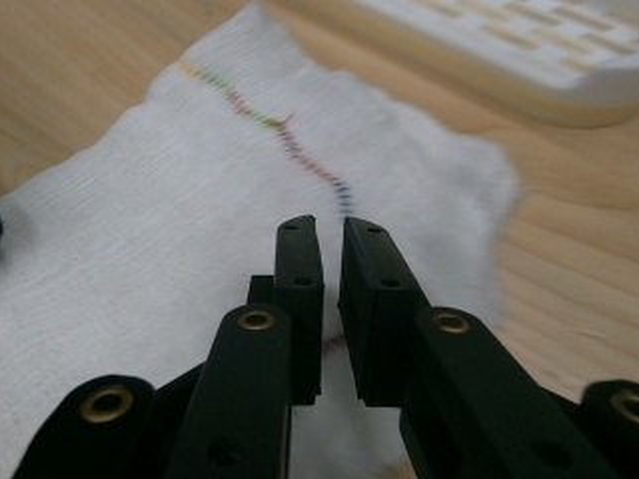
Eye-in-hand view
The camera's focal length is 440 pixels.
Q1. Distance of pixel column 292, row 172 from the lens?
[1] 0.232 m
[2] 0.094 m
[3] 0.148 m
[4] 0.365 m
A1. 3

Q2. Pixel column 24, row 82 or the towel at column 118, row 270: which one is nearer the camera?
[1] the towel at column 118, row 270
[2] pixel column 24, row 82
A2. 1

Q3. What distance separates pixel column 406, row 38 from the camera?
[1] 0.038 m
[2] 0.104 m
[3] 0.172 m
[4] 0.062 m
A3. 3

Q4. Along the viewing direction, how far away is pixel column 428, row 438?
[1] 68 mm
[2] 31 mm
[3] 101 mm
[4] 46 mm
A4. 1

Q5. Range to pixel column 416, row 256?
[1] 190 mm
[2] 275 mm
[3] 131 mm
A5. 3

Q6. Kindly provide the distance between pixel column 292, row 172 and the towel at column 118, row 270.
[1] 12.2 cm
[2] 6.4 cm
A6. 2

